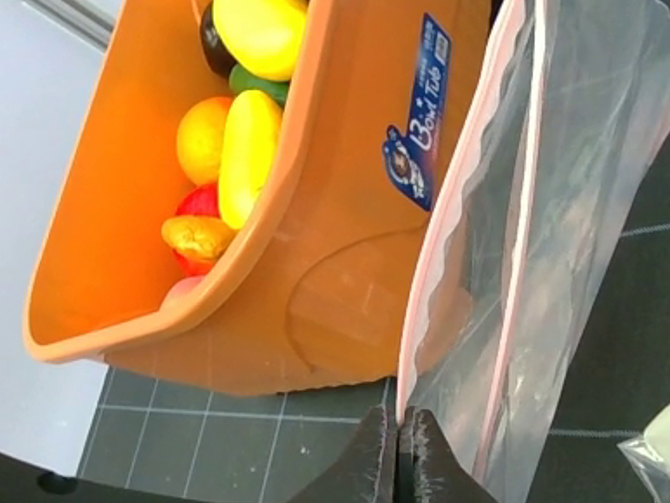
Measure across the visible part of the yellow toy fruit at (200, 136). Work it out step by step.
True span ≈ 6.2 cm
Endpoints: (193, 180), (207, 100)
Span in the image = √((207 - 193)² + (180 - 100)²) = 81 px
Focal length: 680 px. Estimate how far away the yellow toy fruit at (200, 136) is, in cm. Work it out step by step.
Distance = focal length · true span / span in the image = 680 · 6.2 / 81 = 52.0 cm
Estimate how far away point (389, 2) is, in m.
0.35
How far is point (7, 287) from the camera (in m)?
0.70
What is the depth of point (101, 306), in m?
0.47
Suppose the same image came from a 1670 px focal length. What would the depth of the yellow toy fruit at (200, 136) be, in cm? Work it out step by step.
Distance = focal length · true span / span in the image = 1670 · 6.2 / 81 = 127.8 cm
